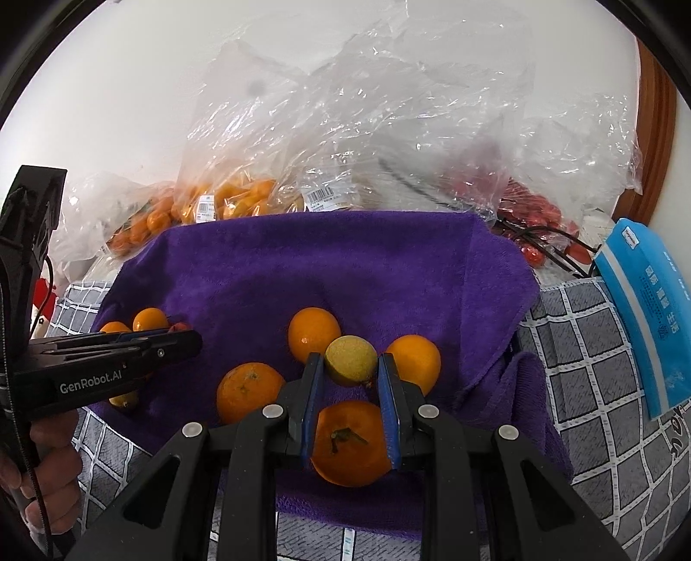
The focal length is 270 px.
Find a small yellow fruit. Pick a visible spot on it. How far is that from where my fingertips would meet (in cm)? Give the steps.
Where the fingertips would meet: at (352, 366), depth ≈ 12.9 cm
Small yellow fruit: at (351, 357), depth ≈ 11.3 cm
Forward = object depth - fingertip depth = 11.3 - 12.9 = -1.6 cm
Right of the fingertips ≈ -0.1 cm
Down from the fingertips ≈ -0.9 cm
Total distance = √(forward² + right² + down²) = √((-1.6)² + (-0.1)² + (-0.9)²) = 1.8 cm
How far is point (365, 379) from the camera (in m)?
0.112
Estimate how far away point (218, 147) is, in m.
0.255
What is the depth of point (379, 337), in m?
0.166
